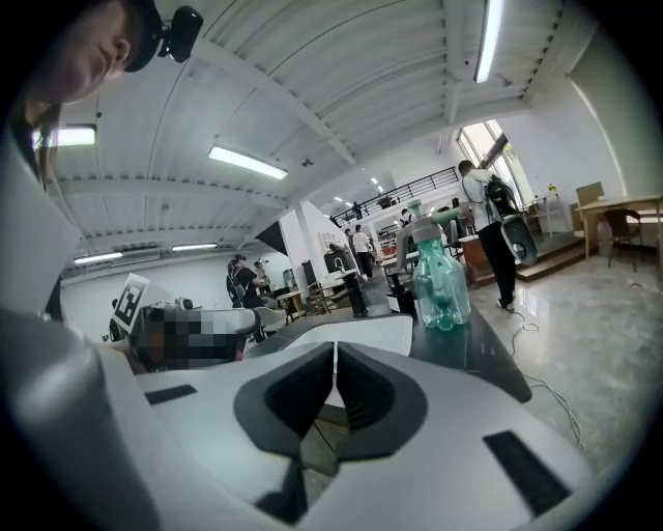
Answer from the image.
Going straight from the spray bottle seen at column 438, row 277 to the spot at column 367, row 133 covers 9.4 ft.
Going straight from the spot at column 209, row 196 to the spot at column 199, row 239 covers 6.5 ft.
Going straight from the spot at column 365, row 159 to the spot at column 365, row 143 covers 0.9 ft.
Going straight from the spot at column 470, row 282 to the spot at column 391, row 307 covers 8.3 ft.
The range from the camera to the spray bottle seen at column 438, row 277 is 1.1 ft.
